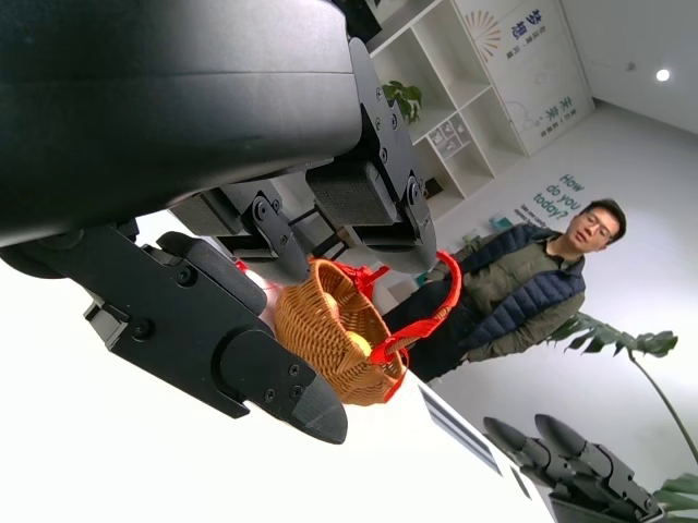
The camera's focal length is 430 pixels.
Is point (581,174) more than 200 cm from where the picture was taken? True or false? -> True
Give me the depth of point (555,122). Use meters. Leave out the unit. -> 3.878
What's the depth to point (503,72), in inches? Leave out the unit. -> 141.0
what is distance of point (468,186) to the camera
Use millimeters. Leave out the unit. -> 4236
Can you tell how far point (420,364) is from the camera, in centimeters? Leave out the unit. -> 215.7
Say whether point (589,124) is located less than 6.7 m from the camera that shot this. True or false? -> True
